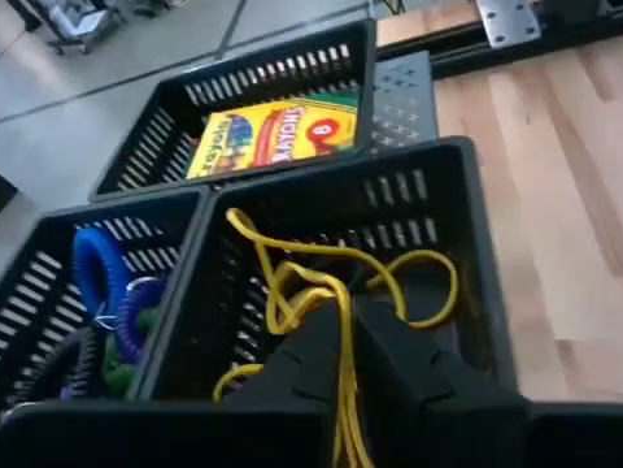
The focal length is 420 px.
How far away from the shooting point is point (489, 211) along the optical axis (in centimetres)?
35.8

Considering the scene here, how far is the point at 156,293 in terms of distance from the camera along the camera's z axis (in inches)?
8.08

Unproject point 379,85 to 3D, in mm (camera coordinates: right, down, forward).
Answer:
(46, -101, 286)

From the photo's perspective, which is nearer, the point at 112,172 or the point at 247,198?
the point at 247,198

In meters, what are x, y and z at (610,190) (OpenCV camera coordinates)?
(0.236, -0.034, 0.331)

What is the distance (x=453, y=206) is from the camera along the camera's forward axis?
0.544 ft

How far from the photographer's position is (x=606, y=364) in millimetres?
259

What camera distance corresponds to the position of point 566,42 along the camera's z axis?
44.2cm

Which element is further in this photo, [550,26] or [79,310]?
[550,26]

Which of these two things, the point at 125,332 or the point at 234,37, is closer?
the point at 125,332

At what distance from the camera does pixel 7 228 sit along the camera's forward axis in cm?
240.8

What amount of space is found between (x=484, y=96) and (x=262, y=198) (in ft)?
1.173

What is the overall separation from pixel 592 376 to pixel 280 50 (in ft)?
0.912

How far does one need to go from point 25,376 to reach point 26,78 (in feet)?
15.606

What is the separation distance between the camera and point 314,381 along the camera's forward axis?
0.063 metres

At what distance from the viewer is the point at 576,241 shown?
315 millimetres

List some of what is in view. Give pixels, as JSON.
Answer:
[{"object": "mesh bin", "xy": [410, 222]}]

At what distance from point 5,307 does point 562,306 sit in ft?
1.095
